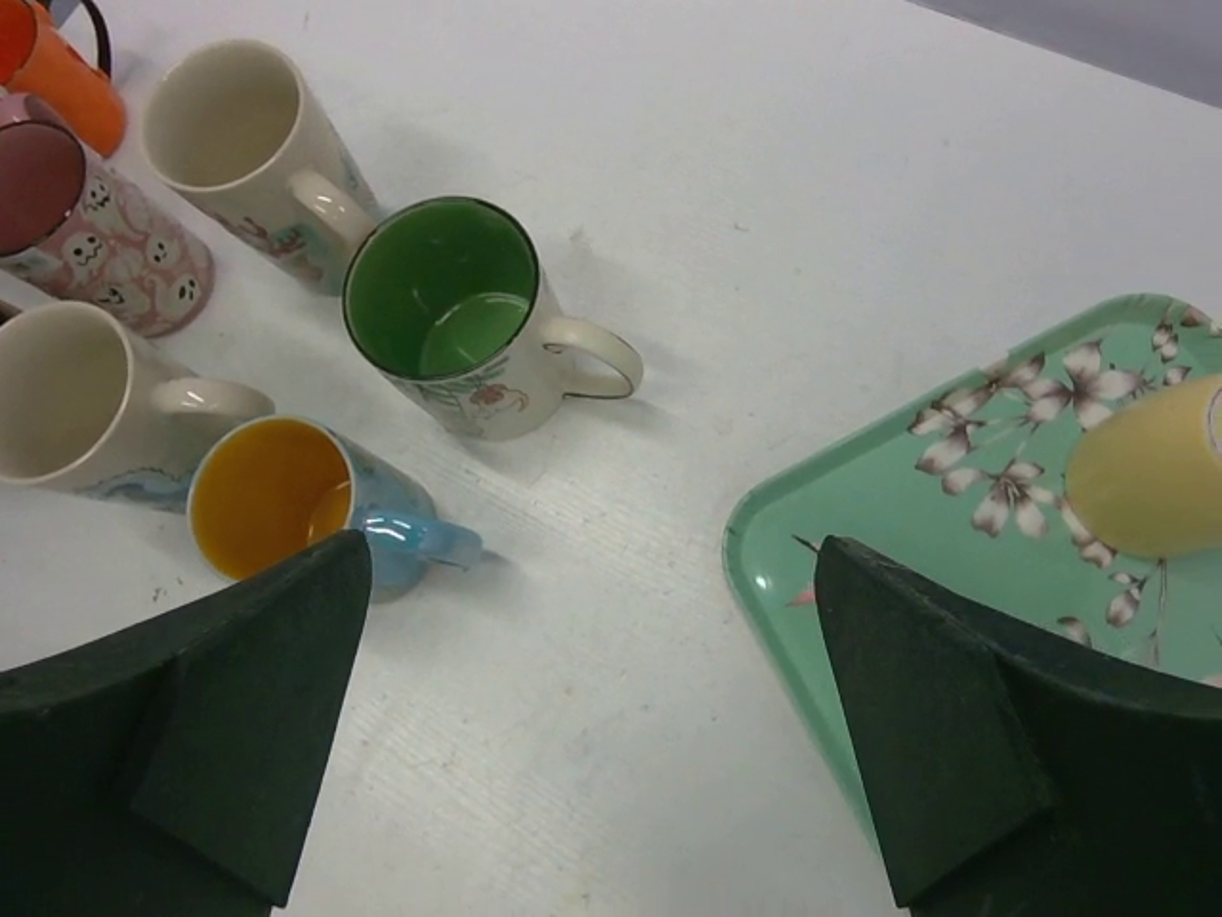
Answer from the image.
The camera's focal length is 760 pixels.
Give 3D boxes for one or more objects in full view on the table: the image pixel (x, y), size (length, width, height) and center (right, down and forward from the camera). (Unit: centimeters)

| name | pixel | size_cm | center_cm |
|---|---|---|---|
| white mug green interior | [449, 298] | [14.2, 10.2, 10.8] | [-6.6, -5.9, 42.0] |

